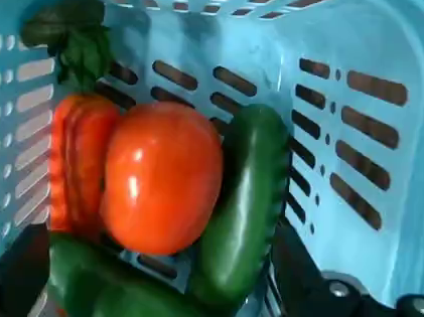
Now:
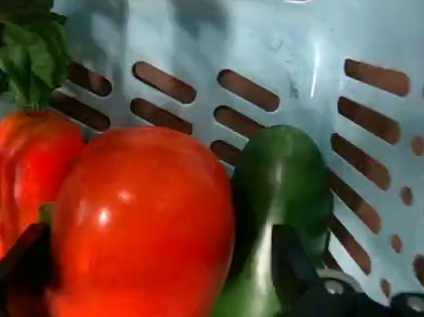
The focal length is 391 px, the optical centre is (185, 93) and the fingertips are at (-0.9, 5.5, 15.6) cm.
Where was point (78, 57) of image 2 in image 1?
[114, 57]
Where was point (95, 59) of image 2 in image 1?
[125, 59]
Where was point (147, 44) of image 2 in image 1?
[163, 48]
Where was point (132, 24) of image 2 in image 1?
[153, 34]
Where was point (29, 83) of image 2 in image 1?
[83, 73]
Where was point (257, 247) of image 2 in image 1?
[239, 185]
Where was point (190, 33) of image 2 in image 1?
[194, 41]
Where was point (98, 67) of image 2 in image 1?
[127, 64]
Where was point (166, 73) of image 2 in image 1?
[177, 69]
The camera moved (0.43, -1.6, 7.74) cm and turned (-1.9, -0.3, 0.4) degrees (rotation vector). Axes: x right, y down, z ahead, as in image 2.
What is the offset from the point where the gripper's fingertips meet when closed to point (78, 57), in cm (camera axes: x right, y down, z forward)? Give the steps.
Same point in image 1: (114, 57)
Lens distortion: small
Without the rotation = (114, 57) rotated by (1.9, 0.3, -0.4) degrees = (116, 44)
Disparity in x = 116 - 78 = 38 px
Pixels from centre = 116 - 185 = -69 px
Depth = (focal length * move right - pixels from centre * move ahead) / disparity = (391 * 0.43 - (-69) * 7.74) / 38 = (168.13 - (-534.06)) / 38 = 702.19 / 38 = 18.5 cm
Right of the camera = (x - centre x) * depth / focal length = (78 - 185) * 18.5 / 391 = -5.1 cm
Down from the camera = (y - centre y) * depth / focal length = (57 - 93) * 18.5 / 391 = -1.7 cm
From the fingertips = (right, down, depth) - fingertips = (-5.1, -1.7, 18.5) - (-0.9, 5.5, 15.6) = (-4.2, -7.2, 2.9) cm
Is that point where the fingertips would close? no
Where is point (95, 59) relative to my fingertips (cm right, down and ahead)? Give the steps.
Same point in image 1: (125, 59)
Lens distortion: small
Without the rotation = (125, 59) rotated by (1.9, 0.3, -0.4) degrees = (127, 46)
Disparity in x = 127 - 95 = 32 px
Pixels from centre = 127 - 185 = -58 px
Depth = (focal length * move right - pixels from centre * move ahead) / disparity = (391 * 0.43 - (-58) * 7.74) / 32 = (168.13 - (-448.92)) / 32 = 617.05 / 32 = 19.3 cm
Right of the camera = (x - centre x) * depth / focal length = (95 - 185) * 19.3 / 391 = -4.4 cm
Down from the camera = (y - centre y) * depth / focal length = (59 - 93) * 19.3 / 391 = -1.7 cm
From the fingertips = (right, down, depth) - fingertips = (-4.4, -1.7, 19.3) - (-0.9, 5.5, 15.6) = (-3.5, -7.2, 3.7) cm
Is that point where the fingertips would close? no
